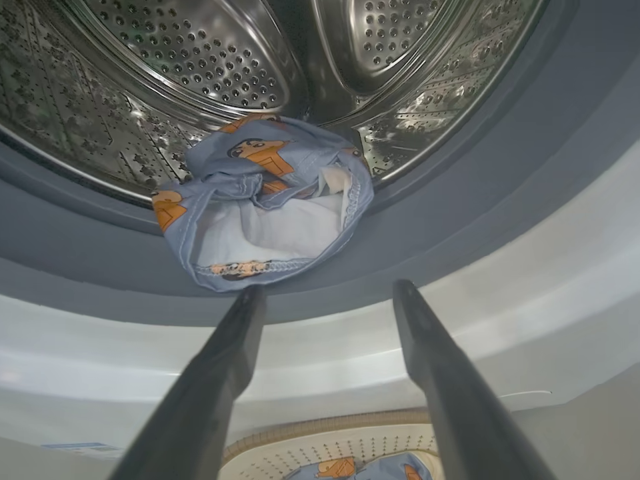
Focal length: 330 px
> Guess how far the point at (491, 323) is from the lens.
Depth: 7.9 inches.
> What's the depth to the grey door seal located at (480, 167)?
Its depth is about 6.3 inches.
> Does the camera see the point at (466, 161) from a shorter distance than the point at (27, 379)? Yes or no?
Yes
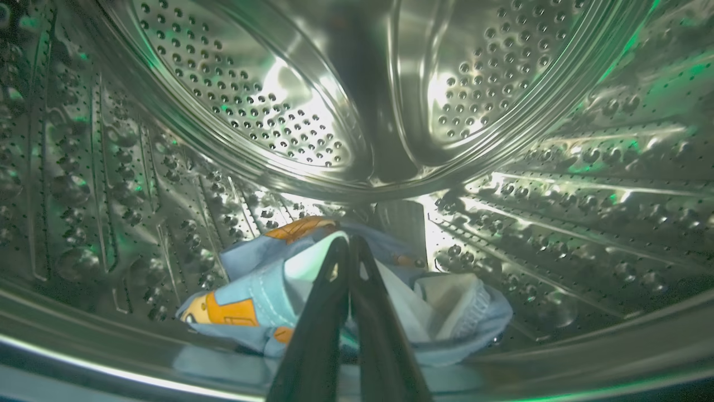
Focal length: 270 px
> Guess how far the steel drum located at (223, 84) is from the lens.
Depth: 12.4 inches.
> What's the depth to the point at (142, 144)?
Its depth is about 11.2 inches.
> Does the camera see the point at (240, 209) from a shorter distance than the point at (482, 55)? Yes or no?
No
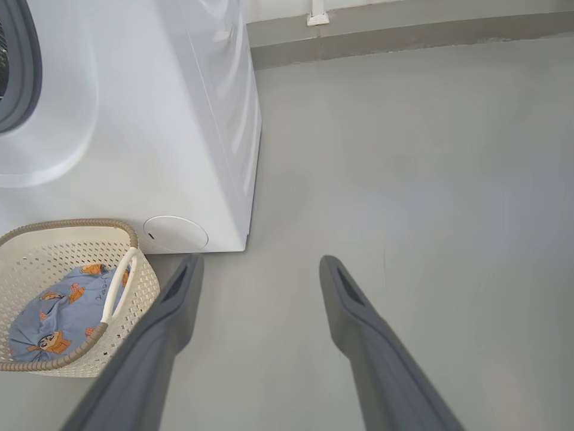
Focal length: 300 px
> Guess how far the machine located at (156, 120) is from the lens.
Depth: 12.0 inches.
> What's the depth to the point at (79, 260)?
Its depth is about 19.8 inches.
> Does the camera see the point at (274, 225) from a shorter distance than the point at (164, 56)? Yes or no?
No
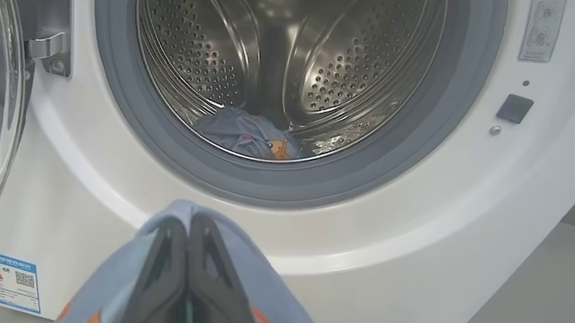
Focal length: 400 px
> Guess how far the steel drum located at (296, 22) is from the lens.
Depth: 25.1 inches.
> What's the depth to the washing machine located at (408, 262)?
Its depth is about 17.6 inches.
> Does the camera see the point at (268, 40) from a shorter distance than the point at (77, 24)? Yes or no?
No
